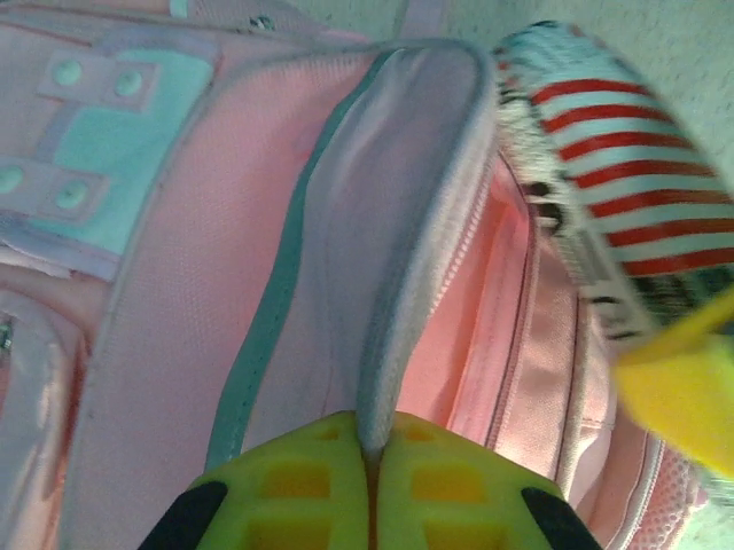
Of the surface at [716, 135] and the surface at [696, 439], the shallower in depth is the surface at [696, 439].
The surface at [485, 30] sits 320mm from the camera.
The Euclidean distance from the surface at [485, 30] to the surface at [625, 45] measures 98mm.
In this photo, of the surface at [625, 45] and the surface at [590, 118], the more distant one is the surface at [625, 45].
The z-distance from the camera to the surface at [700, 115] is 295mm.
The depth of the surface at [419, 425] is 82mm.
The direct distance between the surface at [696, 439] and the surface at [716, 135] works out to 285mm.
